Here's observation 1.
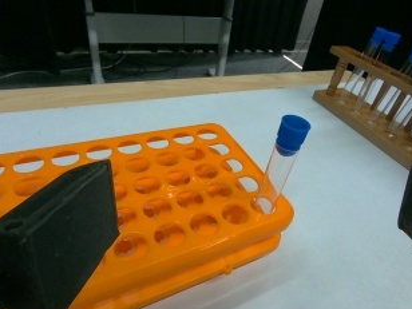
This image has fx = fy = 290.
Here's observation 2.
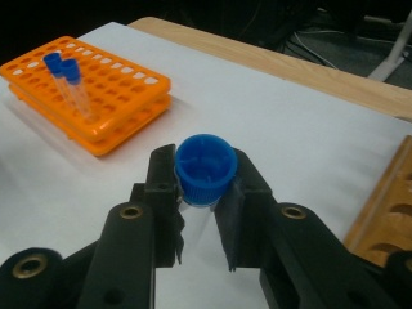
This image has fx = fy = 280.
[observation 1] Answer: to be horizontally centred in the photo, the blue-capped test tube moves left.
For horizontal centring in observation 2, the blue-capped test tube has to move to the right.
